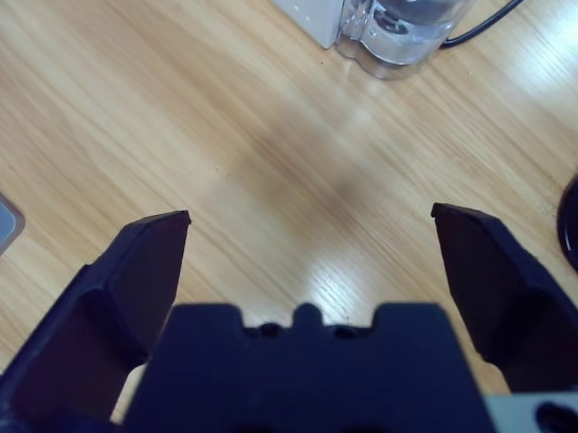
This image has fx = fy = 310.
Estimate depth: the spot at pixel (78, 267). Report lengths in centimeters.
26.0
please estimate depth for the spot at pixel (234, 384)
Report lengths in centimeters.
4.7
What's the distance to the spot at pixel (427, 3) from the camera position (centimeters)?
17.7
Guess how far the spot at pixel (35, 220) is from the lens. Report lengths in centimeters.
26.3
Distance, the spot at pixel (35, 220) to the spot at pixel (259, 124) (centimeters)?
19.8
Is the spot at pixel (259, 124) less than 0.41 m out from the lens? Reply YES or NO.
YES
